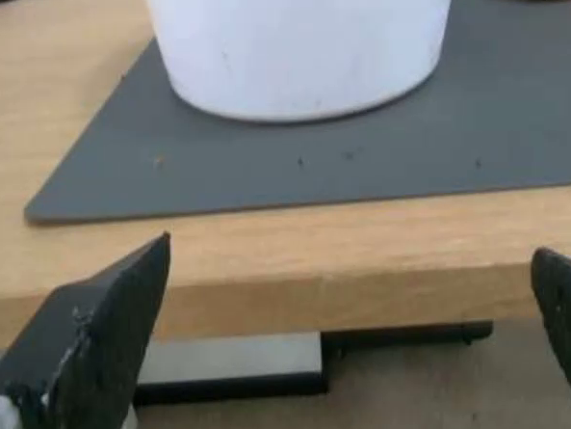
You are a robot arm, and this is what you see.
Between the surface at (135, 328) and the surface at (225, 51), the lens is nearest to the surface at (135, 328).
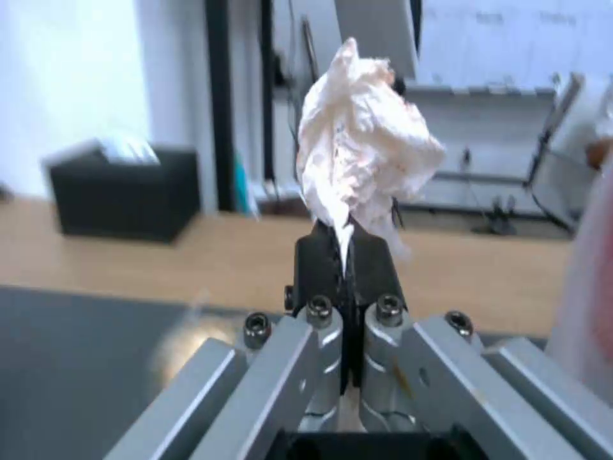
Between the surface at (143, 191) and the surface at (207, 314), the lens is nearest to the surface at (207, 314).
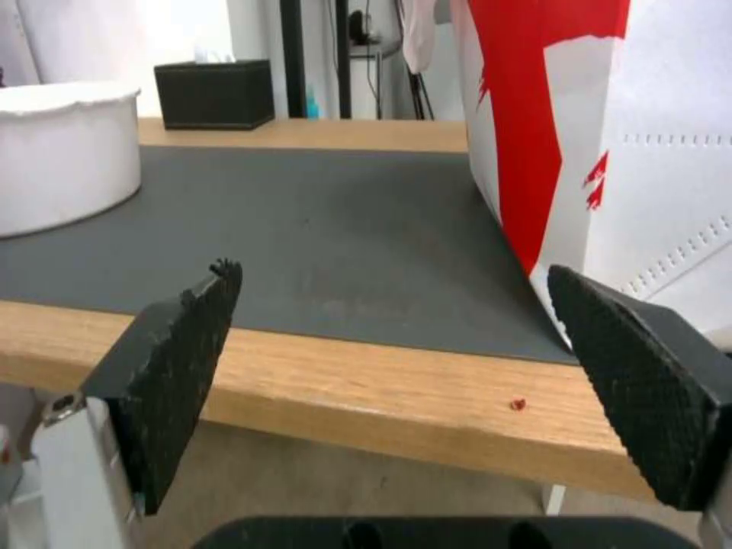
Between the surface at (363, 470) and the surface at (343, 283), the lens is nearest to the surface at (343, 283).
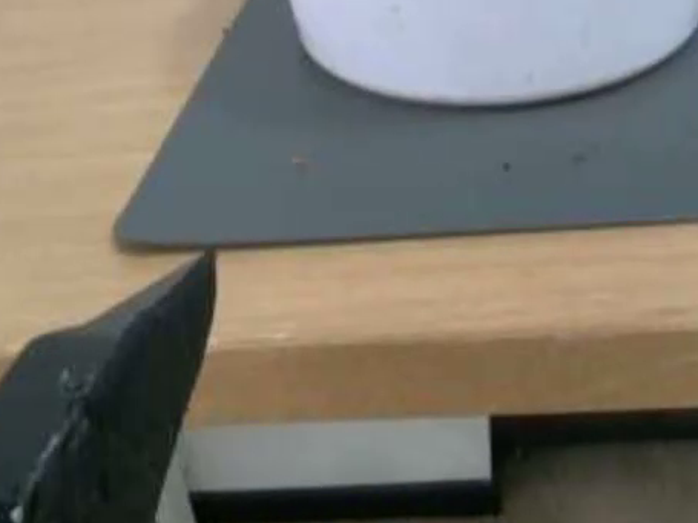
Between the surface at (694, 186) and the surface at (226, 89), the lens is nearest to the surface at (694, 186).
